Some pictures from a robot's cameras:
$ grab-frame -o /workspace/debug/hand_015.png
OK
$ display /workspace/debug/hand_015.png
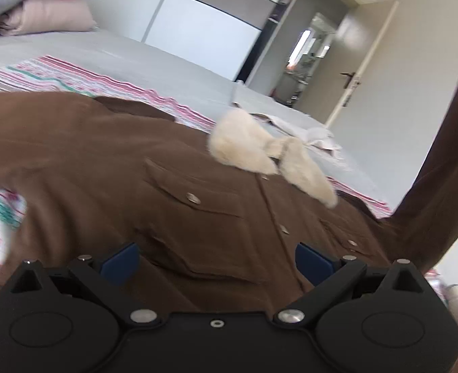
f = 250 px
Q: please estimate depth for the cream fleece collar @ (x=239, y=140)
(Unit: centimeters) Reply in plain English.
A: The depth of the cream fleece collar @ (x=239, y=140) is 37.7 cm.
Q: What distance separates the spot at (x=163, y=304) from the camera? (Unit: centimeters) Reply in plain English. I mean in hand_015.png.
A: The spot at (x=163, y=304) has a depth from the camera of 14.1 cm.
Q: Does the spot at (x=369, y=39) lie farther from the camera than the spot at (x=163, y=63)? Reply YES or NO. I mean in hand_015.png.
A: YES.
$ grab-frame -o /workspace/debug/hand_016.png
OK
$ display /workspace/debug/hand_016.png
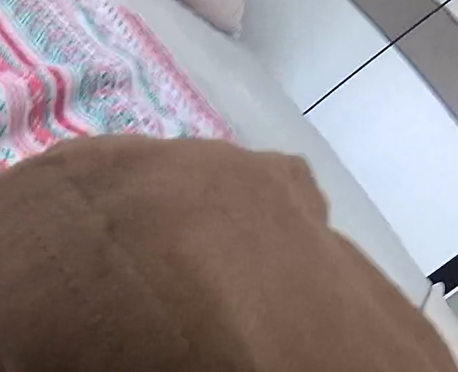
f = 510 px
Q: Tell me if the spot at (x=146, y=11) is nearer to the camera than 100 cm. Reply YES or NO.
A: YES.
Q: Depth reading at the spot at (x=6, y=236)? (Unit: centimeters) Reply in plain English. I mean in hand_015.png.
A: The distance between the camera and the spot at (x=6, y=236) comes out to 11.8 cm.
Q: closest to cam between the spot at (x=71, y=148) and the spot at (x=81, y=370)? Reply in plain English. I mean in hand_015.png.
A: Measured from the camera, the closer of the spot at (x=71, y=148) and the spot at (x=81, y=370) is the spot at (x=81, y=370).
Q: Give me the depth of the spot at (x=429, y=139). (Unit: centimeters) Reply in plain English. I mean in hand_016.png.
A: The range from the camera to the spot at (x=429, y=139) is 192.6 cm.
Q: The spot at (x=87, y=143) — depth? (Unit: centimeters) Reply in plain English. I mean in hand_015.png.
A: The estimated depth of the spot at (x=87, y=143) from the camera is 20.8 cm.
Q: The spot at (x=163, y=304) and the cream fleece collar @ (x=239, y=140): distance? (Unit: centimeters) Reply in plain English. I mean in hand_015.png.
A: The Euclidean distance from the spot at (x=163, y=304) to the cream fleece collar @ (x=239, y=140) measures 28.2 cm.
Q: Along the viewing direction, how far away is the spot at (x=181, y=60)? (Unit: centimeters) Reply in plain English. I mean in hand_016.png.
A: From where the picture was taken, the spot at (x=181, y=60) is about 59.9 cm away.
